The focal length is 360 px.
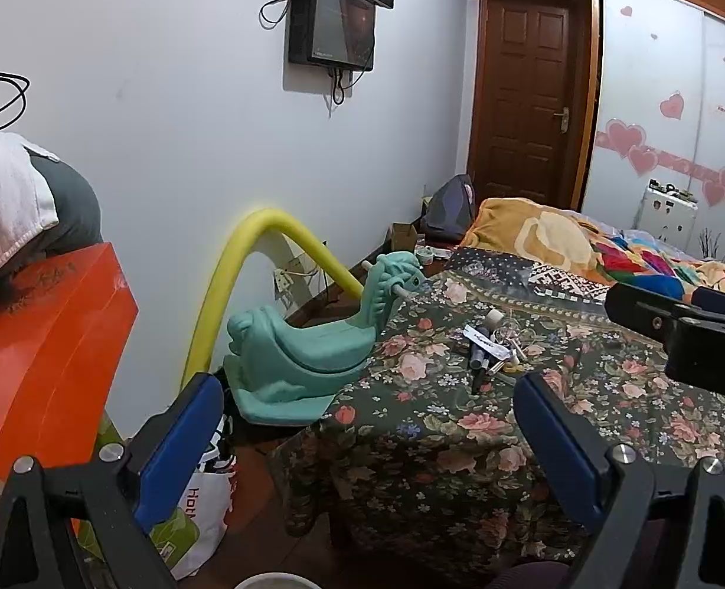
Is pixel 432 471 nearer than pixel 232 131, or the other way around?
pixel 432 471

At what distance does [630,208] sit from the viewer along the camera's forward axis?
1.831m

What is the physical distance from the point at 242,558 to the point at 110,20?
1164 mm

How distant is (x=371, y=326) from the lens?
1043 millimetres

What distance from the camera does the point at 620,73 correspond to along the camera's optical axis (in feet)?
4.937

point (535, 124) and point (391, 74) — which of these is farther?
point (535, 124)

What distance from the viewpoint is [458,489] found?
388 millimetres

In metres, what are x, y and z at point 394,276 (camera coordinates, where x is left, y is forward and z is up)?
(-0.085, 0.977, 0.049)

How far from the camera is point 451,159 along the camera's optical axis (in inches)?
109.28

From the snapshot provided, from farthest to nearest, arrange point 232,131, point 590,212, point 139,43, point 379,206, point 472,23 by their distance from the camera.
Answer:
point 472,23
point 590,212
point 379,206
point 232,131
point 139,43

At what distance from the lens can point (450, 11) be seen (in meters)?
1.928

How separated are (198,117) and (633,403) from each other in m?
1.062

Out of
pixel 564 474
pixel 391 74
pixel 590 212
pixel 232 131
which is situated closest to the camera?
pixel 564 474

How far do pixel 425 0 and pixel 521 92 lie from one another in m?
1.247

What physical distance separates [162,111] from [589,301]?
1.014 meters

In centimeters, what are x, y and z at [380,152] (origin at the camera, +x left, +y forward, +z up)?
(-8.5, 162.7, 67.2)

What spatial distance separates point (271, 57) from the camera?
0.850 meters

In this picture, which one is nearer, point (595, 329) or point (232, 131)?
point (595, 329)

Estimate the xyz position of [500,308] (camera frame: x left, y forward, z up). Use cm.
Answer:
(-28.1, 70.0, -3.0)

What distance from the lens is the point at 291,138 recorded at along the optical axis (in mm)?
1055

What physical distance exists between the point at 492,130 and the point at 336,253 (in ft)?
6.649

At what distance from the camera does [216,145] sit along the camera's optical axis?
80.7 cm

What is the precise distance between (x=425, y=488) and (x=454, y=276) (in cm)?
44.7
